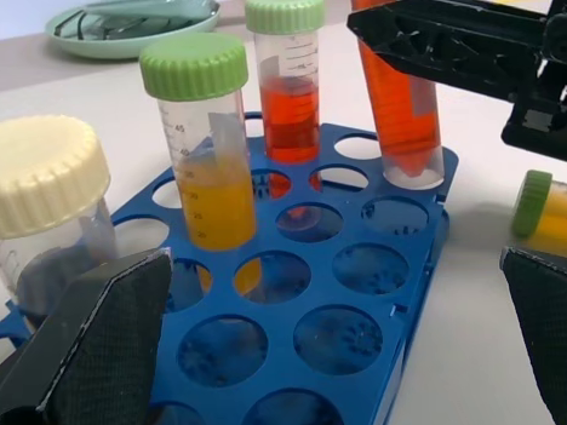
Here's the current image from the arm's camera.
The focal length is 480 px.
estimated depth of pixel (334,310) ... 0.160m.
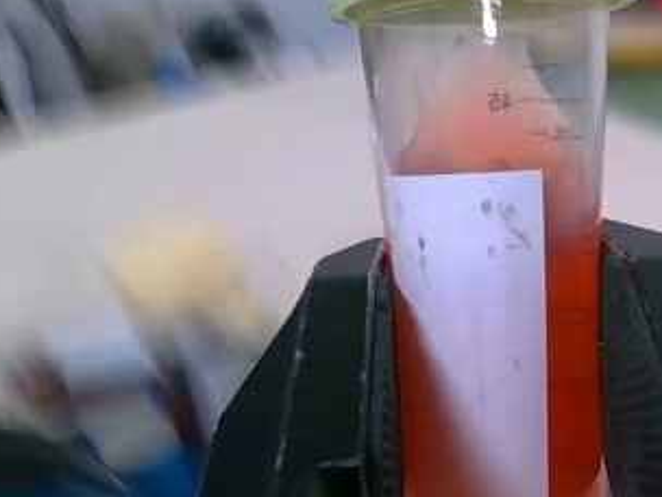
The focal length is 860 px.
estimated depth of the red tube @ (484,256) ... 0.082m.
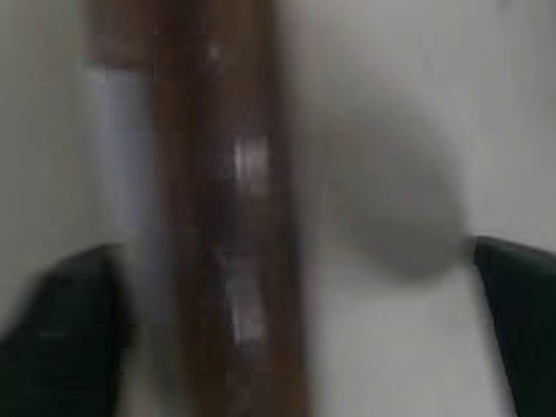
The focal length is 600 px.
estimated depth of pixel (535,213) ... 0.103m.
